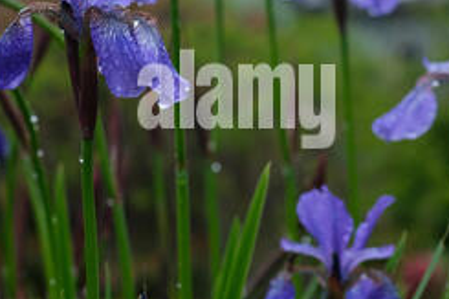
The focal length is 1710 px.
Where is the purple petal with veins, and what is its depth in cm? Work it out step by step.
Position in the image: (13, 55)
Edge pixels: (0, 90), (24, 17)
Apparent size = sqrt((24 - 0)^2 + (90 - 17)^2) = 77 px
Real size ≈ 3.5 cm
Distance from the camera = focal length * real size / apparent size = 1710 * 3.5 / 77 = 77.7 cm
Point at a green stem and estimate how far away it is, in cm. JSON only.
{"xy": [184, 261], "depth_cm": 89.8}
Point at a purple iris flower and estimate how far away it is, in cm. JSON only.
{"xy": [109, 8], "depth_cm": 78.2}
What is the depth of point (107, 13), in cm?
77.7
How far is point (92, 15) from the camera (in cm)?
77.8
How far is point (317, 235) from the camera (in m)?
1.00
